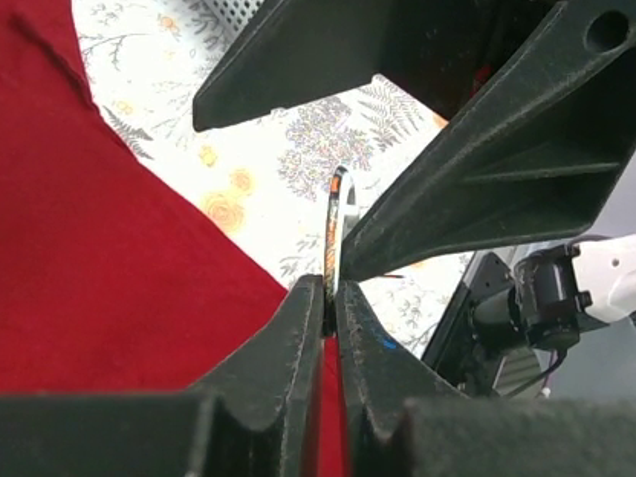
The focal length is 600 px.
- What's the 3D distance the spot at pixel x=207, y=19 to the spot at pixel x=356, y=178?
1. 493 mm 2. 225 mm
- 2
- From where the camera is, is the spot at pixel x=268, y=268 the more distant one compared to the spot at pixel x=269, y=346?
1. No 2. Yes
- 2
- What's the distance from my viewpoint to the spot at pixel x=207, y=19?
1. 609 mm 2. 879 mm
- 1
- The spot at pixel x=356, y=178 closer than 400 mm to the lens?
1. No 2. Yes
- 1
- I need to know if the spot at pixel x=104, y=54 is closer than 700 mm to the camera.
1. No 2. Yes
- 2
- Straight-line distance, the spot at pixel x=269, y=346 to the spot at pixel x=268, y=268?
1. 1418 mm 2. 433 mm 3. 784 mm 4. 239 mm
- 2
